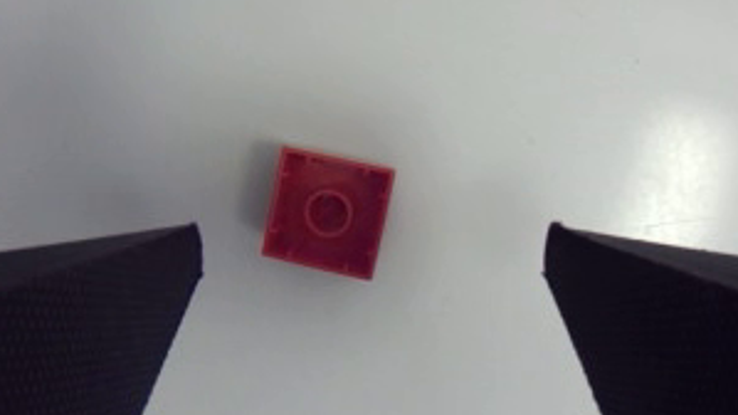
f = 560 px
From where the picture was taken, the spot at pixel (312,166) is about 15.9 cm away.
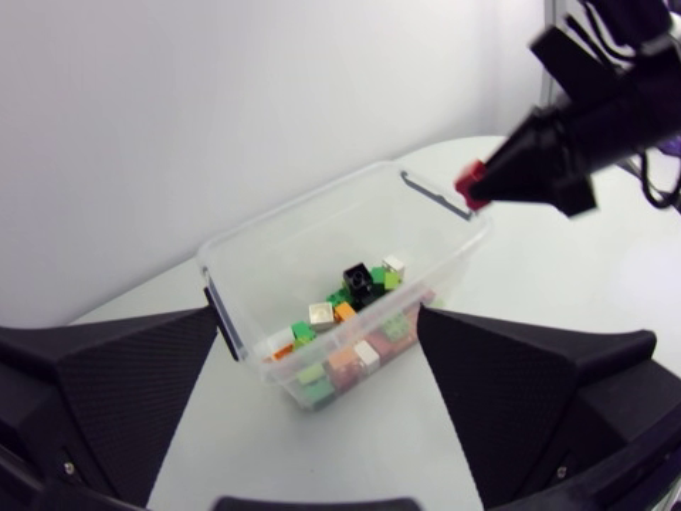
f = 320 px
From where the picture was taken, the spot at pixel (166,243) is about 56.1 cm away.
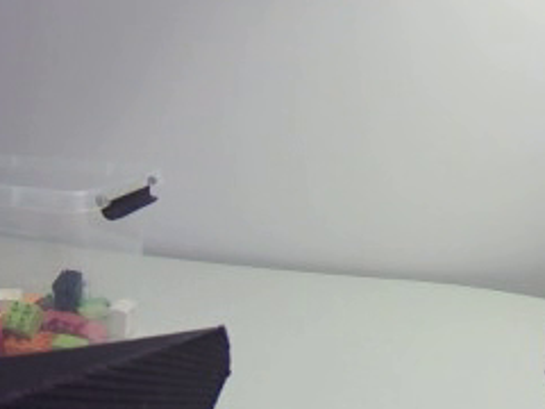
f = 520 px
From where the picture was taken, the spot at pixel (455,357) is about 52.1 cm away.
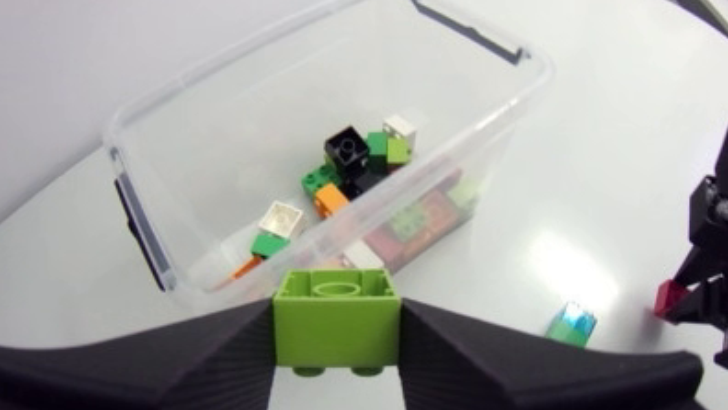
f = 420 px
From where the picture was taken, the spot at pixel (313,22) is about 31.7 cm away.
